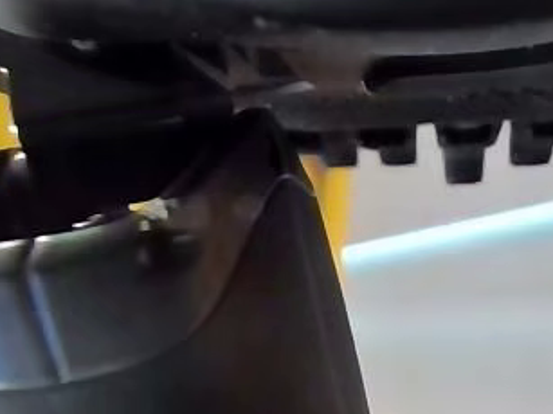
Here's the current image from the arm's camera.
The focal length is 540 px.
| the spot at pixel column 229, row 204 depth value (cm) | 6.5 |
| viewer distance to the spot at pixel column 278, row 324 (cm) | 6.5 |
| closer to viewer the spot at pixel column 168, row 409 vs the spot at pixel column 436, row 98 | spot at pixel column 168, row 409 |
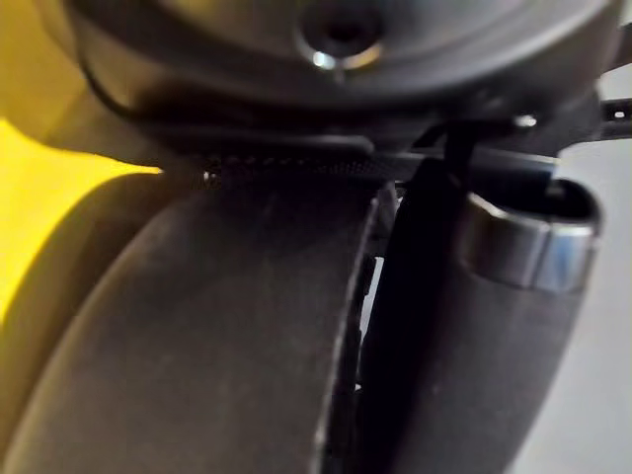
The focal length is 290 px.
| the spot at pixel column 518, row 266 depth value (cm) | 4.2 |
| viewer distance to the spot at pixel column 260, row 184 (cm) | 5.5 |
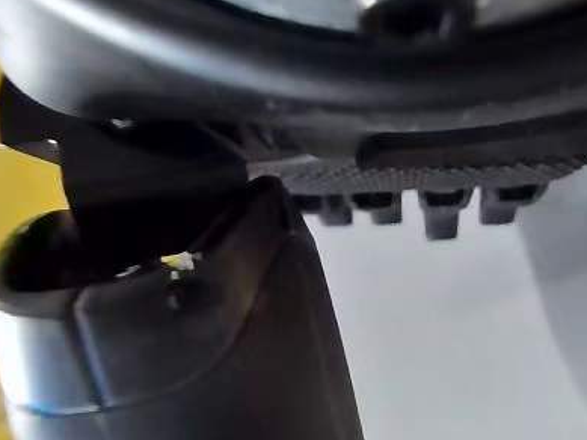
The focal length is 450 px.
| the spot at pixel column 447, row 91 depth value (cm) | 5.9 |
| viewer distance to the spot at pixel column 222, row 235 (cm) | 5.5 |
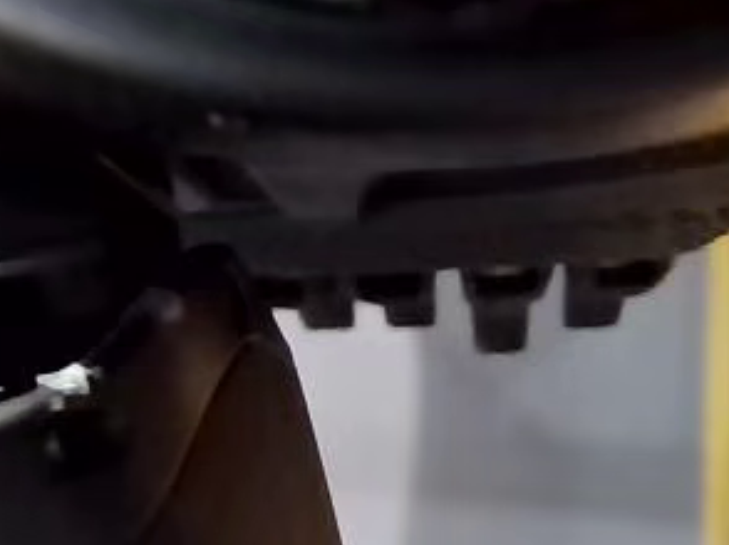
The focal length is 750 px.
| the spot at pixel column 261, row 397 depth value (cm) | 6.7 |
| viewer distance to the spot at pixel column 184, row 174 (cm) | 6.6 |
